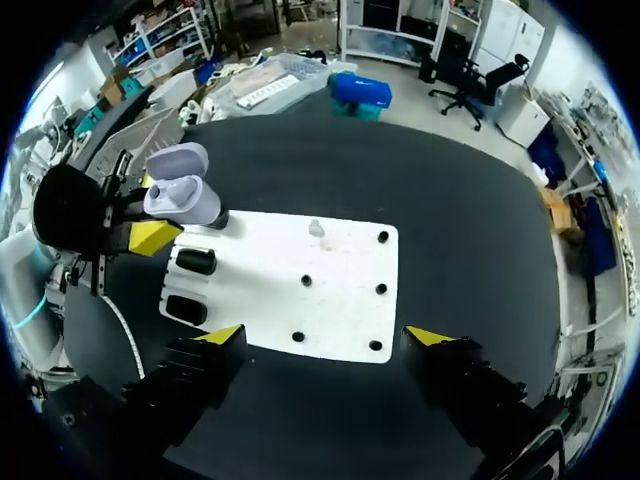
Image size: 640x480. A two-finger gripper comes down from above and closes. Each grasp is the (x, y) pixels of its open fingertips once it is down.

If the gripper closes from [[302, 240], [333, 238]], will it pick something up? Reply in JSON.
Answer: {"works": true}

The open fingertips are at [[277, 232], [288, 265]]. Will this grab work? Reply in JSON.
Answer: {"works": false, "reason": "misses"}

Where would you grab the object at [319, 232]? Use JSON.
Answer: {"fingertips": [[301, 237], [333, 233]]}

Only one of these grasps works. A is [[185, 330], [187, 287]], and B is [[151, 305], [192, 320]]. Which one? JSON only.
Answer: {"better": "A", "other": "finger_hits_object"}

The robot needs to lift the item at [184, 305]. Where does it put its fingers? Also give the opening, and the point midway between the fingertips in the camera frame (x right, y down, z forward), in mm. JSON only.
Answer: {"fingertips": [[187, 329], [195, 290]], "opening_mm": 50, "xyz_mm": [-161, 71, 211]}

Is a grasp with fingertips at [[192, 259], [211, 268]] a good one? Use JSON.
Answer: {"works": false, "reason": "too_narrow"}

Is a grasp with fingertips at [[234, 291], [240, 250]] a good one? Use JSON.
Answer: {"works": false, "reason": "misses"}

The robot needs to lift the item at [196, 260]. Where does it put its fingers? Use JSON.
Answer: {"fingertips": [[197, 282], [207, 245]]}

